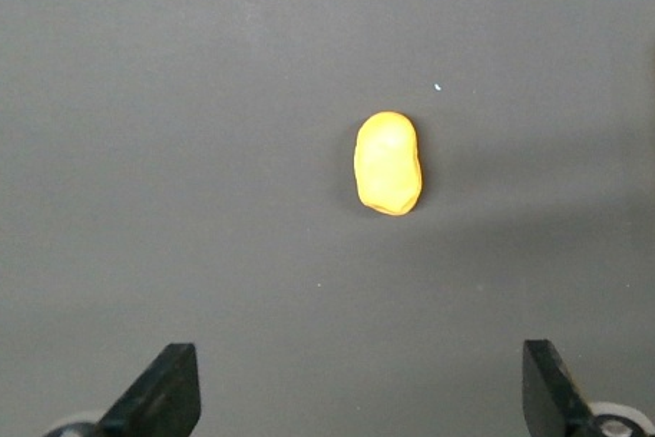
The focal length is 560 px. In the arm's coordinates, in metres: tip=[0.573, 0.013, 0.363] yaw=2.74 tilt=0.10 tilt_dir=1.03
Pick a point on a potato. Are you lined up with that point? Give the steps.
Potato: pixel (389, 165)
Where the gripper would land: (390, 170)
Error right in the picture ≈ -0.001 m
Error up in the picture ≈ 0.004 m
Picture right, in the arm's axes = (cos(yaw), sin(yaw)) = (cos(2.74), sin(2.74)) = (-0.920, 0.391)
Picture up, in the arm's axes = (-sin(yaw), cos(yaw)) = (-0.391, -0.920)
Move = error right × picture right + error up × picture up = -0.001 × (-0.920, 0.391) + 0.004 × (-0.391, -0.920) = (-0.001, -0.004) m
Goal = tip + move = (0.573, 0.013) + (-0.001, -0.004) = (0.572, 0.009) m
Distance to move = √((-0.001)² + (-0.004)²) = 0.004 m
Lined up (within 0.02 m)? 0.004 < 0.02, so yes
